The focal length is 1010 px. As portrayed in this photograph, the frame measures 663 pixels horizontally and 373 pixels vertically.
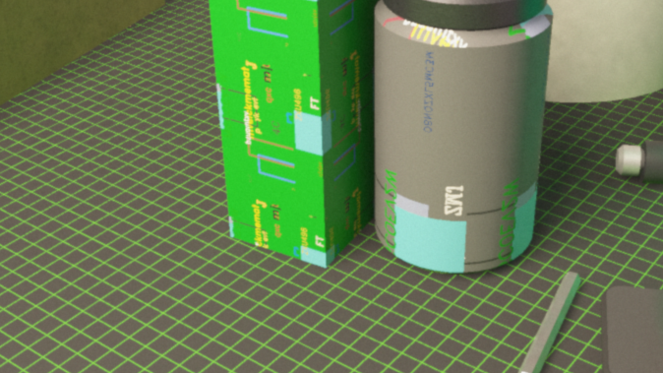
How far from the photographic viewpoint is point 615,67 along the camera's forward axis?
2.080ft

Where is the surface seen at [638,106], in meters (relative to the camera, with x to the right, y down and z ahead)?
(0.196, -0.051, 0.640)

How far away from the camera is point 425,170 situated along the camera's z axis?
0.462 m

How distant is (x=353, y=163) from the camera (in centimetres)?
49.9

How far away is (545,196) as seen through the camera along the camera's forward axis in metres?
0.553

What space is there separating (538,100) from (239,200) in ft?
0.516

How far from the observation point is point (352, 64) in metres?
0.471

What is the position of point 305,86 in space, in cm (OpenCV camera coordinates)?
(-1.2, -4.5, 45.2)

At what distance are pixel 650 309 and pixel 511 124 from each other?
10.6 cm

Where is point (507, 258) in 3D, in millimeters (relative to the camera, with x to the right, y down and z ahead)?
(86, 35, 491)

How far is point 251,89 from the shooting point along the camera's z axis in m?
0.470

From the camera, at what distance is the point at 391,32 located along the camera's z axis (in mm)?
440

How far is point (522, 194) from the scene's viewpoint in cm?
47.7

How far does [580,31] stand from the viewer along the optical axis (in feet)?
2.031
